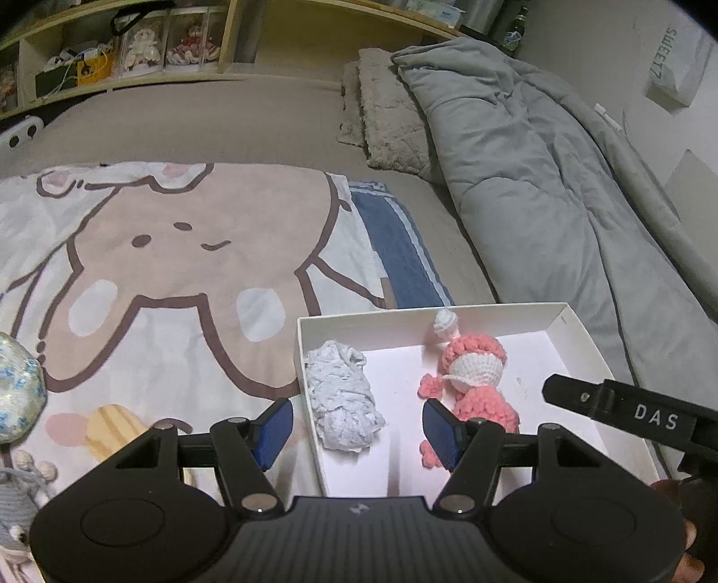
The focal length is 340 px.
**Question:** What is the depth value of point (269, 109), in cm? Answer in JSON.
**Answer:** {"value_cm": 60.9}

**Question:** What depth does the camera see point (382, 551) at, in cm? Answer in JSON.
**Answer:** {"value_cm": 4.8}

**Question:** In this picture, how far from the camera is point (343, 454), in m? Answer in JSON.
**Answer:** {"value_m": 0.231}

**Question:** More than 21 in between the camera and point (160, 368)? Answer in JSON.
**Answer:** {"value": false}

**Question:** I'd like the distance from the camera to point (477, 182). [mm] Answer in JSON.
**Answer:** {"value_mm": 465}

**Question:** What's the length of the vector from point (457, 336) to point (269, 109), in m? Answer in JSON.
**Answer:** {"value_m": 0.657}

